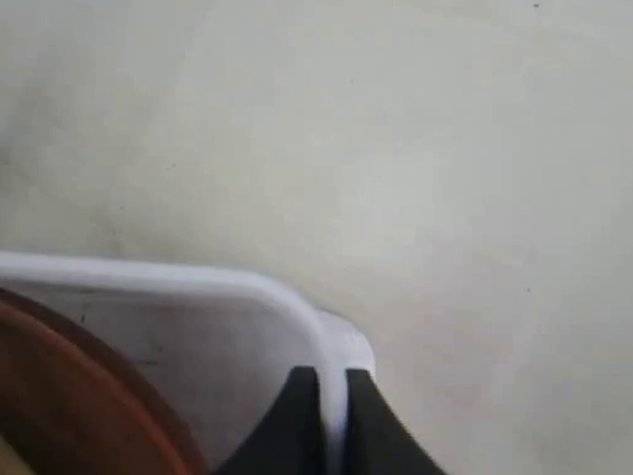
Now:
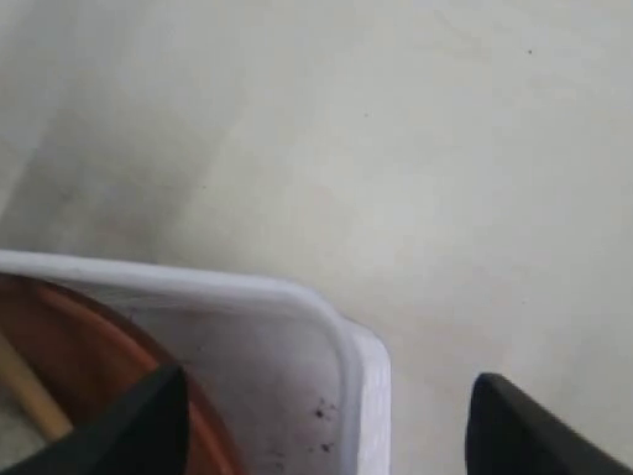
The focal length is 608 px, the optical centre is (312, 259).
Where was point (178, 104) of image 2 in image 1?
[143, 76]
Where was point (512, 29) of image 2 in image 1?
out of view
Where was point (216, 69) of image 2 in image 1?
[183, 36]
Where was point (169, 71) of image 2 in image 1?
[133, 40]
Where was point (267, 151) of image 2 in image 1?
[239, 125]
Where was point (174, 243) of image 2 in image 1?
[141, 229]
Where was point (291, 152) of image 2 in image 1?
[264, 125]
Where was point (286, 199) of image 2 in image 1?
[259, 178]
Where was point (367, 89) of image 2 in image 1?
[347, 51]
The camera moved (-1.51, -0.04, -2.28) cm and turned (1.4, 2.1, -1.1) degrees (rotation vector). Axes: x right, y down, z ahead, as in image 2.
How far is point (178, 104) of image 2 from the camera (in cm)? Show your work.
In image 1: (143, 76)
Lens distortion: small
With the camera's turn undone = (143, 76) rotated by (-1.4, -2.1, 1.1) degrees = (123, 87)
Shift in x = 123 - 178 = -55 px
Pixels from centre = 123 - 312 = -189 px
Depth = (focal length × move right - pixels from centre × move ahead) / shift = (608 × (-1.51) - (-189) × (-2.28)) / (-55) = (-918.08 - 430.92) / (-55) = -1349 / (-55) = 24.5 cm
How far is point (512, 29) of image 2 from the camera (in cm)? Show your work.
In image 1: out of view, so can't triangulate
Depth ≈ 21.1 cm
